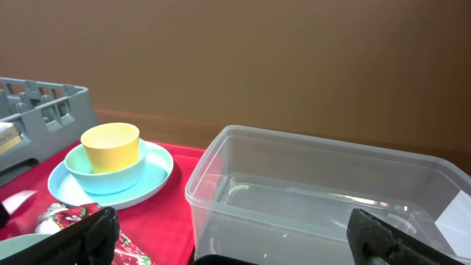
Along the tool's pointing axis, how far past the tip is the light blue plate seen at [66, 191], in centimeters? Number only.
20.9

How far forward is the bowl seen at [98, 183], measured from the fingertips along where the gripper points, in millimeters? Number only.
192

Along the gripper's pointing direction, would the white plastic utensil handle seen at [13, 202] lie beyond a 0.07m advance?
yes

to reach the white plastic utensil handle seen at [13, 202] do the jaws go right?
no

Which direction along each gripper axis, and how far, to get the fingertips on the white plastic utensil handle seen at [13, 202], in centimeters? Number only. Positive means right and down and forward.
-30.6, 15.4, 18.4

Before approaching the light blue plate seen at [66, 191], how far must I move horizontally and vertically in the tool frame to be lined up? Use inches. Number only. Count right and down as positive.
-9.8, 6.1

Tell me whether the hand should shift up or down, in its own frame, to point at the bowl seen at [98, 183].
down

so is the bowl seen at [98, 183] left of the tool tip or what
yes

